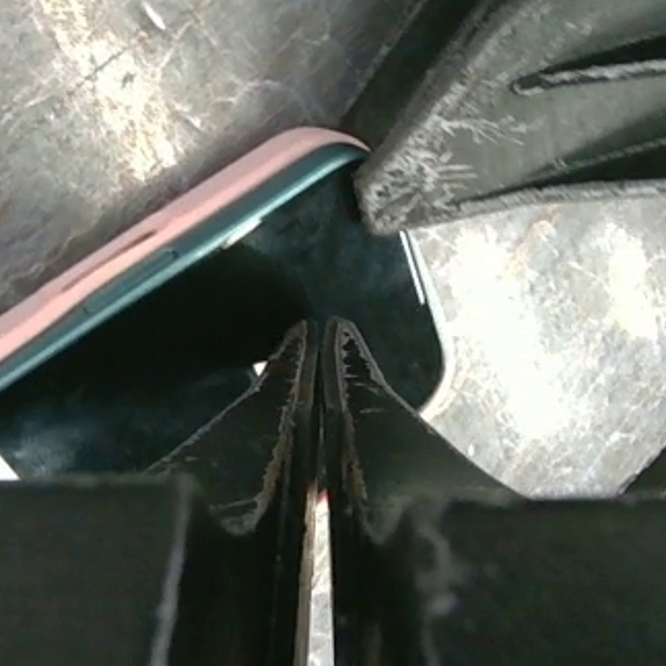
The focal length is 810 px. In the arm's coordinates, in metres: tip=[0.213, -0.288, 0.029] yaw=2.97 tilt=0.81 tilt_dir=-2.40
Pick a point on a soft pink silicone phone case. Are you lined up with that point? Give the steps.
Soft pink silicone phone case: pixel (231, 184)
Going straight down, the gripper lands at: (266, 309)
Offset right in the image ≈ -0.011 m
Offset up in the image ≈ 0.029 m
Image right, in the arm's axes = (cos(yaw), sin(yaw)) = (cos(2.97), sin(2.97)) = (-0.985, 0.171)
Image up, in the arm's axes = (-sin(yaw), cos(yaw)) = (-0.171, -0.985)
Move = offset right × image right + offset up × image up = -0.011 × (-0.985, 0.171) + 0.029 × (-0.171, -0.985) = (0.006, -0.030) m
Goal = tip + move = (0.213, -0.288) + (0.006, -0.030) = (0.219, -0.318) m
Distance to move = √(0.006² + (-0.030)²) = 0.031 m
Lined up (within 0.02 m)? 0.031 ≥ 0.02, so no
